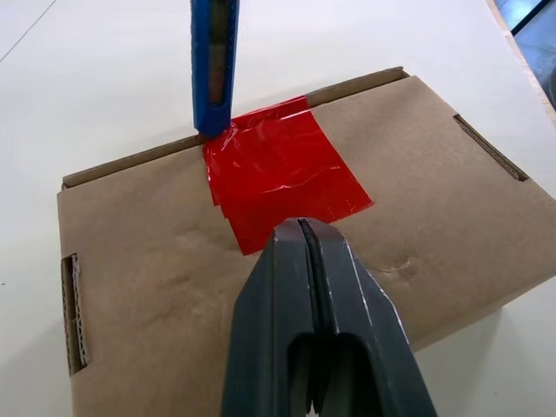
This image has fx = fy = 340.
Given 0.08 m, is the spot at pixel <227, 106> nearer the camera than that? Yes or no? No
Looking at this photo, is the spot at pixel <287, 122> farther from the camera than the spot at pixel <64, 264>? Yes or no? Yes
Find the depth of the tape seen at <281, 177>. Measure in m. No need to be exact. Roughly 0.12 m
What's the camera's distance to the spot at pixel <263, 264> in m? No need to be exact. Roughly 0.07 m
Estimate the camera's range to the spot at pixel <115, 216>. Measure in m. No need to be exact. Roughly 0.12 m
Estimate the distance from the camera to the spot at pixel <441, 132>. Measure in m. No need to be exact. Roughly 0.13 m
